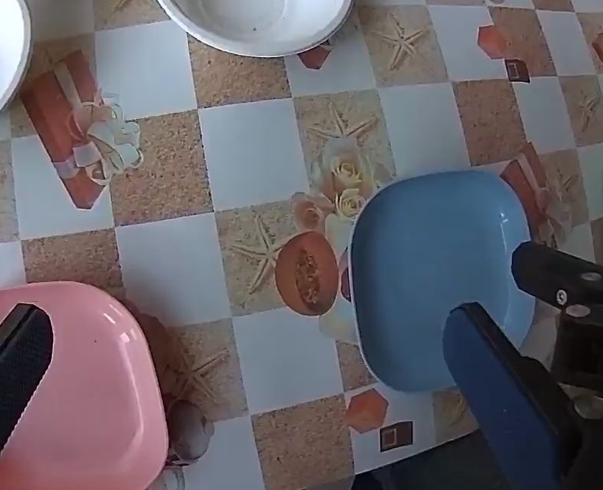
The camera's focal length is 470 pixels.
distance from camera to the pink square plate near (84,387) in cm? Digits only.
25.8
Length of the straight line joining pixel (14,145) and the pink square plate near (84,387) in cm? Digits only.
15.9
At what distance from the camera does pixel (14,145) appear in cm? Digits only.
25.4
